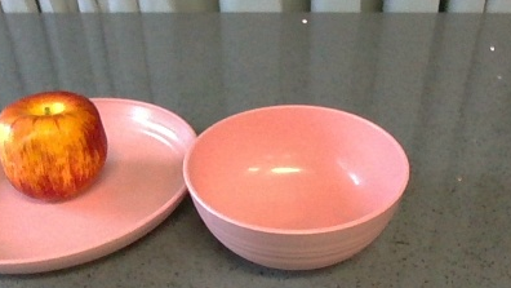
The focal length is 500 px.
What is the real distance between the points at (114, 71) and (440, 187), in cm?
54.6
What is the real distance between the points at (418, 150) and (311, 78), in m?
0.175
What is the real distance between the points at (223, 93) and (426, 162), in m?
0.213
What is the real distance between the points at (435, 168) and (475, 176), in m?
0.030
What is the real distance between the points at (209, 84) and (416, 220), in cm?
26.7
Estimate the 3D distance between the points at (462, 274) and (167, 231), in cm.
18.7
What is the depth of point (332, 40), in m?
0.628
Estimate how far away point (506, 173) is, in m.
0.387
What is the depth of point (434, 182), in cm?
38.1
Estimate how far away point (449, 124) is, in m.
0.452
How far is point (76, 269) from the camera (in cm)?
29.9
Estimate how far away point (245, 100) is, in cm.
49.4
